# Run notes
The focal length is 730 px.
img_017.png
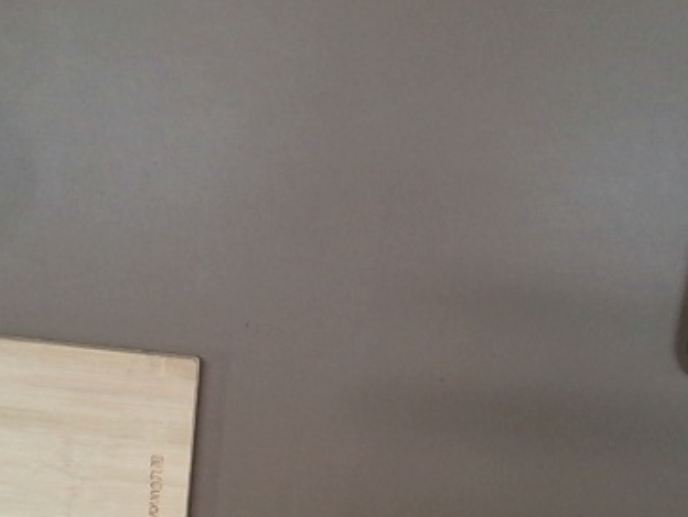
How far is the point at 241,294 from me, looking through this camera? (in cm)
59.1 cm

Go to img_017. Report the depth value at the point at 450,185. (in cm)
59.4 cm

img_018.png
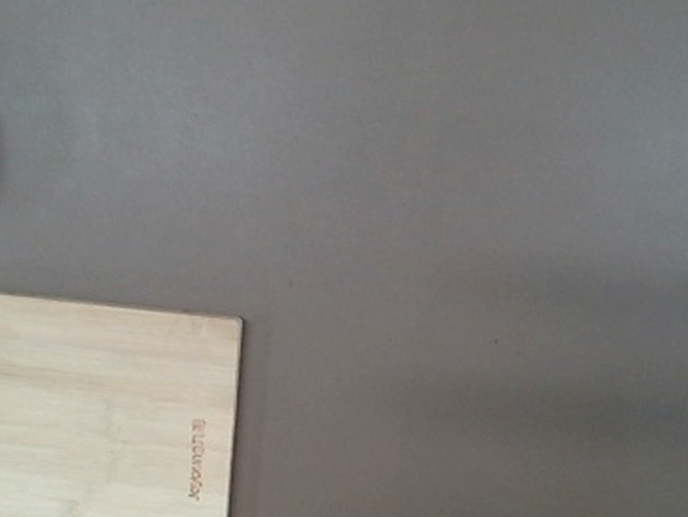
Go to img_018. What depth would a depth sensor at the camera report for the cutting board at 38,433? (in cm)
57.5 cm

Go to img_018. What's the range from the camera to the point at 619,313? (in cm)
57.3 cm

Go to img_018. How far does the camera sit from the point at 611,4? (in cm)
55.3 cm

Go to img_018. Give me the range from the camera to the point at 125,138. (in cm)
56.6 cm

